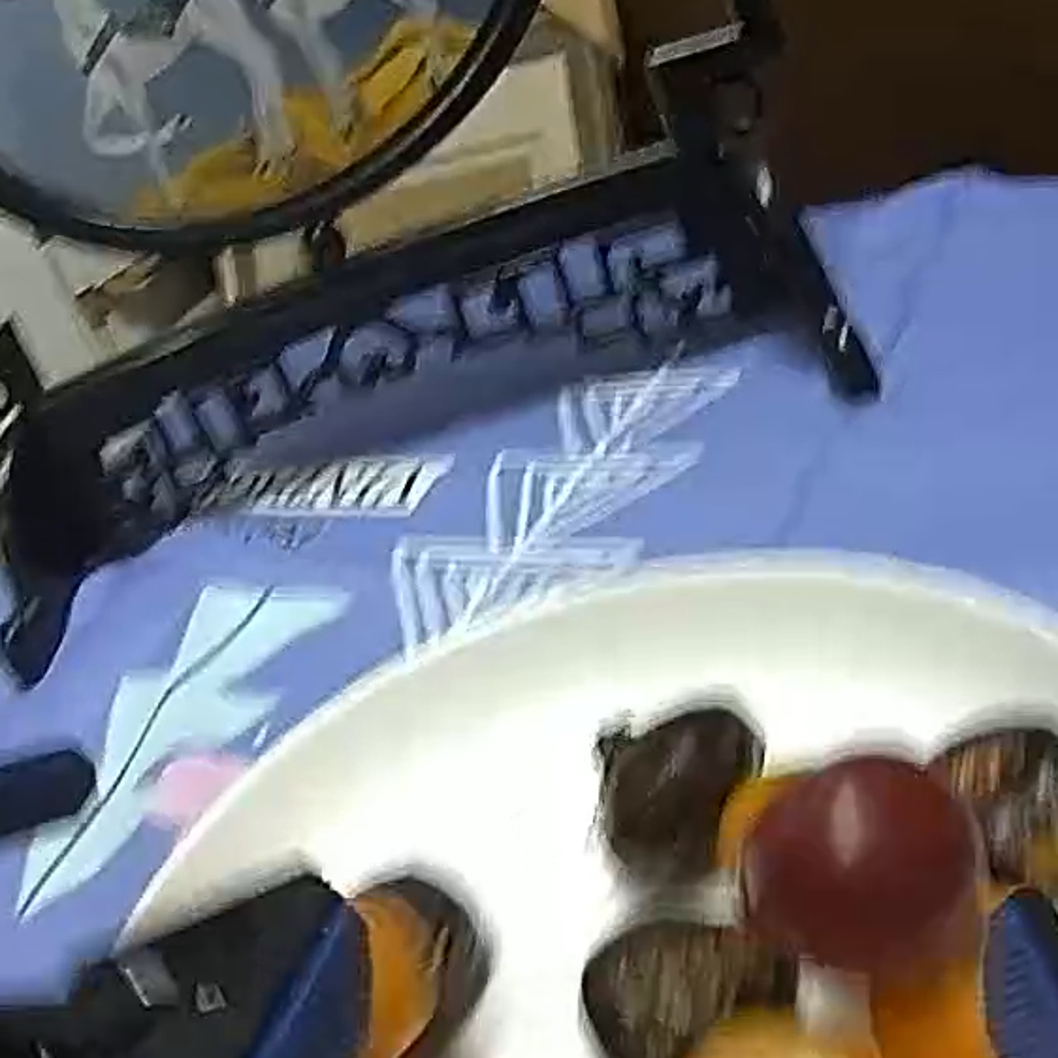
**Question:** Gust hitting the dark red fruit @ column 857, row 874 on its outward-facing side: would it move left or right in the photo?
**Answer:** Left.

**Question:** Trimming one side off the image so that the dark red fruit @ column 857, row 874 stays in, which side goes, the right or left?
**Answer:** Left.

